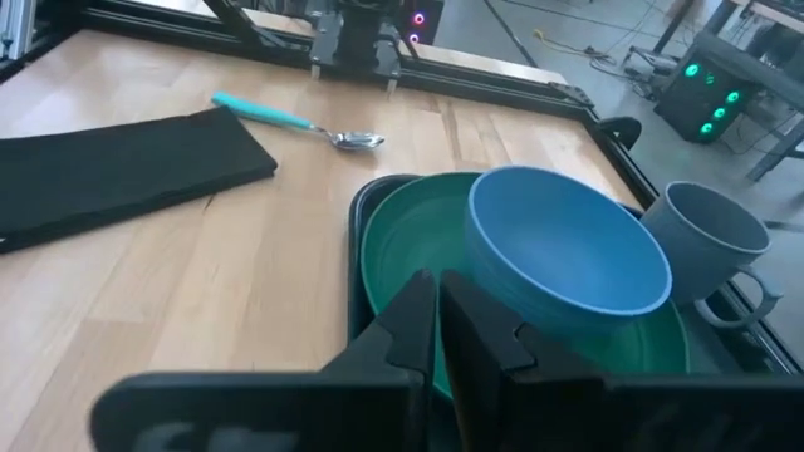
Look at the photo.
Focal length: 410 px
Q: Please state whether the bowl located at (x=565, y=256) is down or up from the dark napkin located at (x=88, y=177) in the image frame.
(A) down
(B) up
A: A
Q: Looking at the picture, is the grey cup located at (x=699, y=244) to the right or to the left of the fingertips?
(A) right
(B) left
A: A
Q: Hey, in this wrist-cam shot, is the teal-handled spoon located at (x=347, y=139) down or up from the grey cup located at (x=699, y=244)?
(A) down
(B) up
A: B
Q: Choose left or right: which side of the hand is the bowl located at (x=565, y=256) on in the photo?
(A) left
(B) right
A: B
Q: As the image shows it, is the bowl located at (x=565, y=256) left or right of the dark napkin located at (x=88, y=177)?
(A) left
(B) right
A: B
Q: relative to the dark napkin located at (x=88, y=177), is the teal-handled spoon located at (x=347, y=139) left or right in the picture?
(A) right
(B) left
A: A
